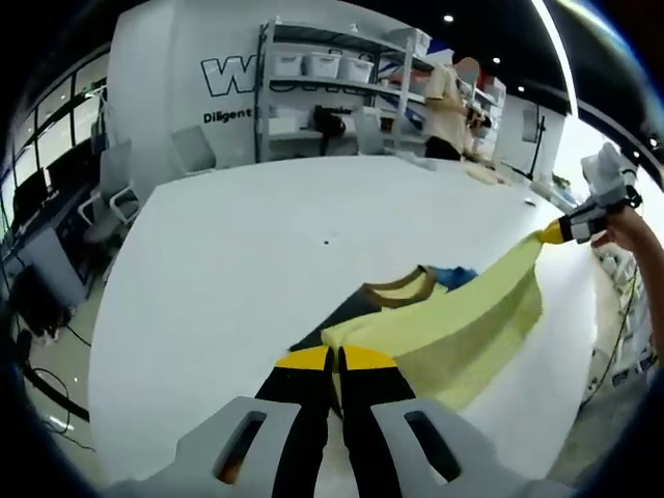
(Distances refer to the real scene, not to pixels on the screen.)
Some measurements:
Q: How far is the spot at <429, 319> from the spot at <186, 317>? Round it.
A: 31 cm
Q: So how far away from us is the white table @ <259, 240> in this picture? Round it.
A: 41 cm
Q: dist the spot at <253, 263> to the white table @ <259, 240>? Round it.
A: 7 cm
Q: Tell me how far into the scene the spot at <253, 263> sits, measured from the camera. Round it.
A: 36 cm
